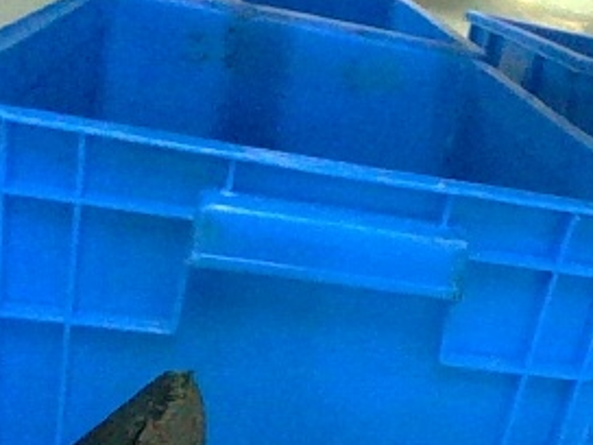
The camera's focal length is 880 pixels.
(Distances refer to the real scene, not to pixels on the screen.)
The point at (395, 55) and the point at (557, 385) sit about 425 mm from each other.
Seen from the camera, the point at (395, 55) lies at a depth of 745 mm.
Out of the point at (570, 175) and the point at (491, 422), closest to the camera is the point at (491, 422).
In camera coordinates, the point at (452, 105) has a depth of 748 mm.
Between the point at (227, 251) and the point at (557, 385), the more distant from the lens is the point at (557, 385).
